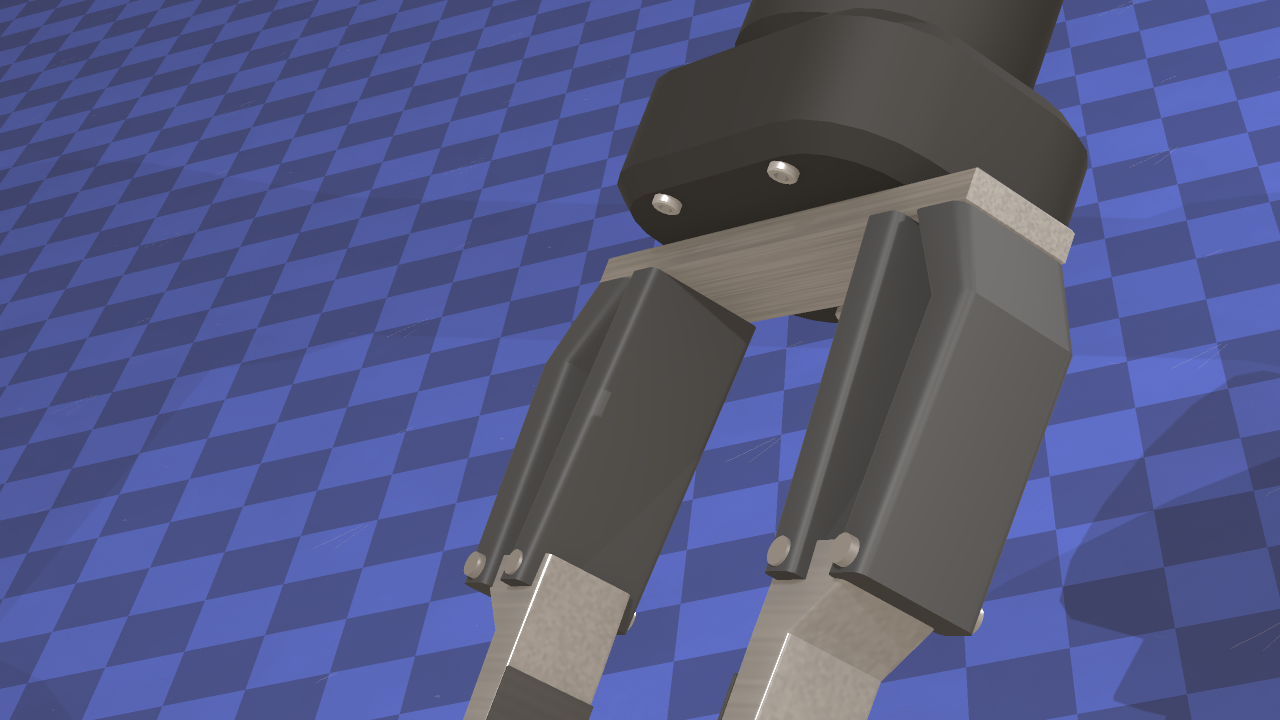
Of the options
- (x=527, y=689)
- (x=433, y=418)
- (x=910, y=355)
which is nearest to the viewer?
(x=910, y=355)

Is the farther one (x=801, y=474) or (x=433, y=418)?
(x=433, y=418)

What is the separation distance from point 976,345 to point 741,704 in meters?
0.060

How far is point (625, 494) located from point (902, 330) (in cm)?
7.7

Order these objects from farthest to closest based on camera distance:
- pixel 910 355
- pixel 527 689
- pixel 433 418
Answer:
pixel 433 418 → pixel 527 689 → pixel 910 355

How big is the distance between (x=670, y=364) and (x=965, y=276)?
9.1cm

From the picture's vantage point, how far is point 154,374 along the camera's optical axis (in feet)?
3.840

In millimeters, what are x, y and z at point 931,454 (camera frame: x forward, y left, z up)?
(332, -40, -13)

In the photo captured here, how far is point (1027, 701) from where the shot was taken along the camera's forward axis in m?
0.763

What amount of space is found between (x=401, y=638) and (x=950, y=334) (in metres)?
0.593

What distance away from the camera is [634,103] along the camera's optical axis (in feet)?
4.220

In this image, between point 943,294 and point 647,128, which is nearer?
point 943,294

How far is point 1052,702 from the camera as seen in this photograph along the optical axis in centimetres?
75.9

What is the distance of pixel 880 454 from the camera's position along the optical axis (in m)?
0.334

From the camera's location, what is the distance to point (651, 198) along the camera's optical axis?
40.6cm

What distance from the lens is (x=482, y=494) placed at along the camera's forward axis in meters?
0.977

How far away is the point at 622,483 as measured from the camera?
1.360 ft

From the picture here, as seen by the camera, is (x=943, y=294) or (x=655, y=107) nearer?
(x=943, y=294)

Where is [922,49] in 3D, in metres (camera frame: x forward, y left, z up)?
(0.366, -0.043, 0.047)

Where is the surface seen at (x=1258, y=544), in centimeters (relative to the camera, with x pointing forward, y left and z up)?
(79.8, -20.4, -6.1)

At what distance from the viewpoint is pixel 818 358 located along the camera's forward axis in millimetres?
991

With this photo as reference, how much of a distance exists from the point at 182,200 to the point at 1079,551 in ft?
2.266
